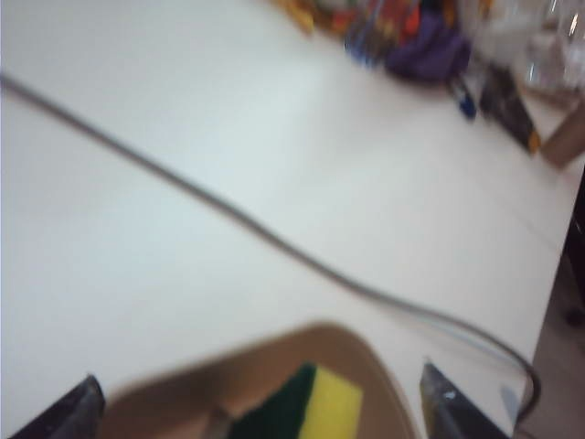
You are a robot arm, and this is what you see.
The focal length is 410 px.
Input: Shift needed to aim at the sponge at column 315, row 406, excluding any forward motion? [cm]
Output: 1.5 centimeters to the right, 7.3 centimeters down
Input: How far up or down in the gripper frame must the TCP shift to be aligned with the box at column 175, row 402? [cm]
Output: 11.3 centimeters down
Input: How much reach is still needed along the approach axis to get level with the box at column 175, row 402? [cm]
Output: roughly 8.2 centimeters
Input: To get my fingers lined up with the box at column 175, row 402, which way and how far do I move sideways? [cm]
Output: 5.8 centimeters to the left
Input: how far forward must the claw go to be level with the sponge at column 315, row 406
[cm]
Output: roughly 5.0 centimeters
